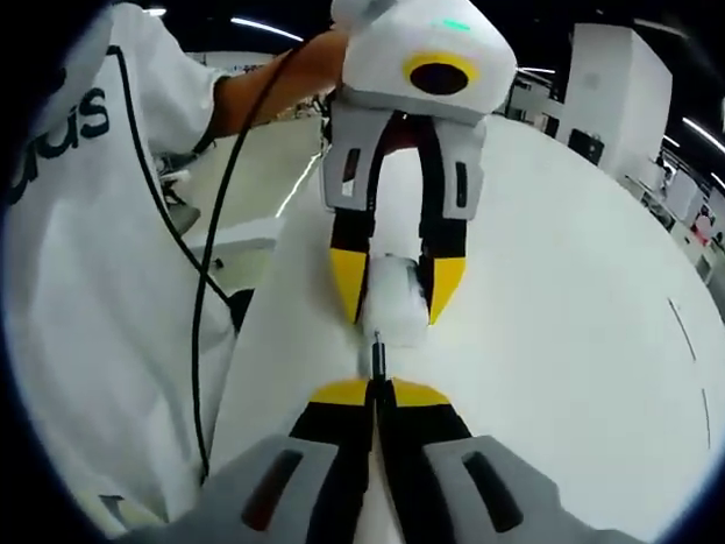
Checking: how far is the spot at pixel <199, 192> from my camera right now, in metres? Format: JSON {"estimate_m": 1.751}
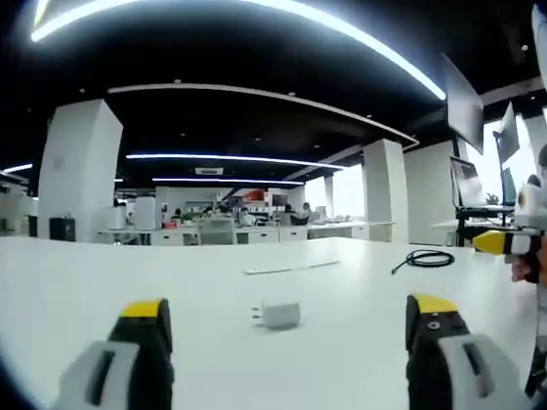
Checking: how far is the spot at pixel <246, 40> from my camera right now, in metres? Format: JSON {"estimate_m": 1.768}
